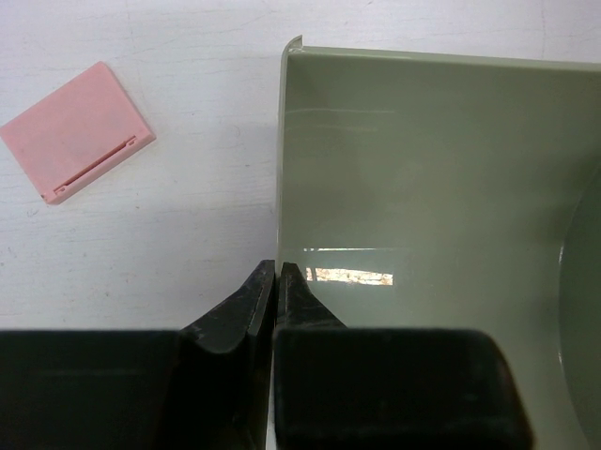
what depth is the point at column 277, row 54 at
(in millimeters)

221

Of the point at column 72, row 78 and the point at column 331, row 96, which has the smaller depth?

point at column 331, row 96

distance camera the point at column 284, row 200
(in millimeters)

196

